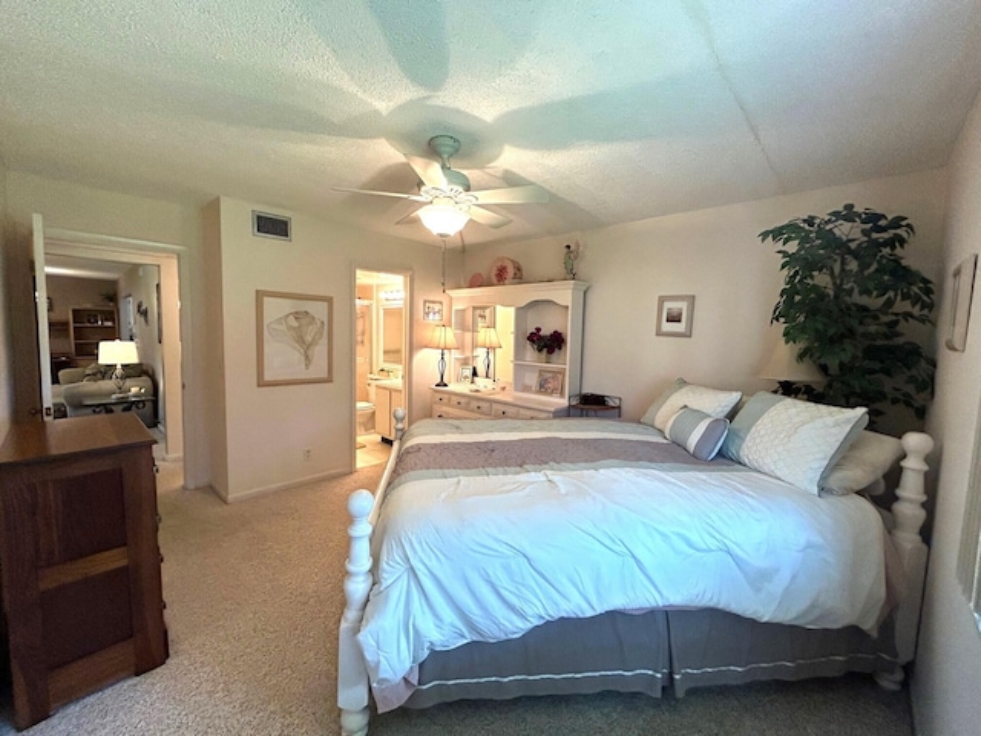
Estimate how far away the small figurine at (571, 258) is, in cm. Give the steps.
Opposite edges: (572, 244), (569, 279)
Physical size ≈ 33.3 cm
Apparent size = √((572 - 569)² + (279 - 244)²) = 35 px
Focal length ≈ 410 px
Distance = focal length × physical size / apparent size = 410 × 33.3 / 35 = 390.1 cm
